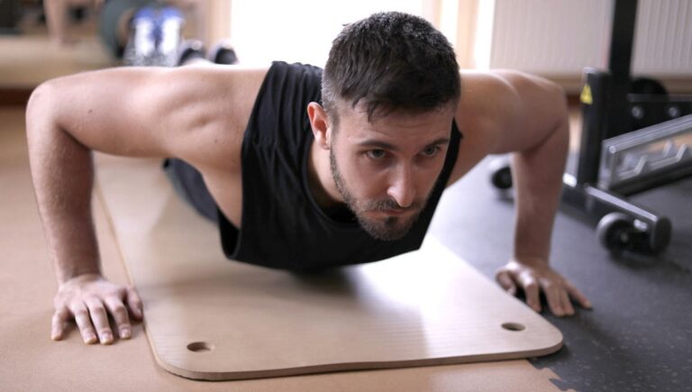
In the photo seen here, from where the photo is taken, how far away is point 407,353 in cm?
148

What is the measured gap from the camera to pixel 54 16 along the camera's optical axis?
12.5ft

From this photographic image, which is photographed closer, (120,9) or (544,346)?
(544,346)

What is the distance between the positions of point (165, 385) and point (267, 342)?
214 mm

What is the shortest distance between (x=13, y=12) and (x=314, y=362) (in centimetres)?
293

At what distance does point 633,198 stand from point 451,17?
1909mm

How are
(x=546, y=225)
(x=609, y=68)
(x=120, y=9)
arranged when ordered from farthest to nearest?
(x=120, y=9), (x=609, y=68), (x=546, y=225)

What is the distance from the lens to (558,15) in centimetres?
401

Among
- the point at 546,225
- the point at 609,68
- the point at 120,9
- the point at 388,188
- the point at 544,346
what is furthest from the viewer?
the point at 120,9

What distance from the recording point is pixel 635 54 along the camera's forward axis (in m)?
4.11

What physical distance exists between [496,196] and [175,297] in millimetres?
1250

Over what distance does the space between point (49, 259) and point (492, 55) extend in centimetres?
269

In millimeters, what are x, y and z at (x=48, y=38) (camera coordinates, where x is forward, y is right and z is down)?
(3846, -1390, -736)

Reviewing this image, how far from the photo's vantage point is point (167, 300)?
65.5 inches

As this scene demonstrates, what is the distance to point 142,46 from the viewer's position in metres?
3.66

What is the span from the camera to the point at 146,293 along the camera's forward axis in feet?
5.57

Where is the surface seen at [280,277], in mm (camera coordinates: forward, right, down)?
(1827, -145, 180)

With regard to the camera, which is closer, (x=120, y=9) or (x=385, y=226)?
(x=385, y=226)

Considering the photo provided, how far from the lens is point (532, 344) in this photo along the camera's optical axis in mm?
1541

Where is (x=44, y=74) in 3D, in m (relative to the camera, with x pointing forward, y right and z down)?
(3.71, -1.36, -0.55)

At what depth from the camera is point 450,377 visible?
1.44 m

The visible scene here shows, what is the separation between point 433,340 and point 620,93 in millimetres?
1325

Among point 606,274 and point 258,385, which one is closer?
point 258,385
